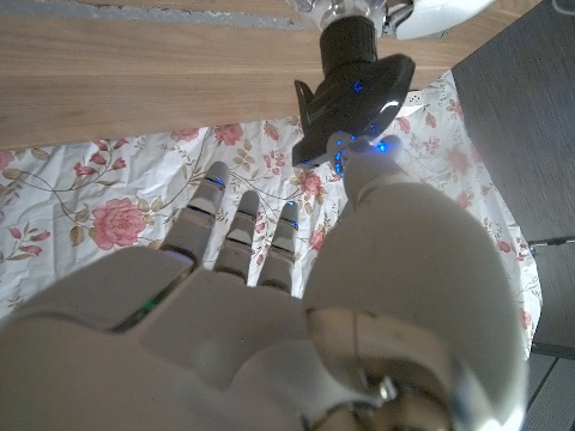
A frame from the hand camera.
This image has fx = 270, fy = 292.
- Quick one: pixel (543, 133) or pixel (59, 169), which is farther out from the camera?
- Pixel (543, 133)
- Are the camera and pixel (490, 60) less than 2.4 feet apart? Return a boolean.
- False
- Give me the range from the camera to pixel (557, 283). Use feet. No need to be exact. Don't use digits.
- Five feet
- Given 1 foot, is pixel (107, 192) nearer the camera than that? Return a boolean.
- False
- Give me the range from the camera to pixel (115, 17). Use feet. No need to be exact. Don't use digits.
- One foot
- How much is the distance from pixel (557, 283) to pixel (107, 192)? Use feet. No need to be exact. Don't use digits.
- Seven feet
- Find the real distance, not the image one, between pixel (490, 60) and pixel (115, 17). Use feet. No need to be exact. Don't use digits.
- Six feet
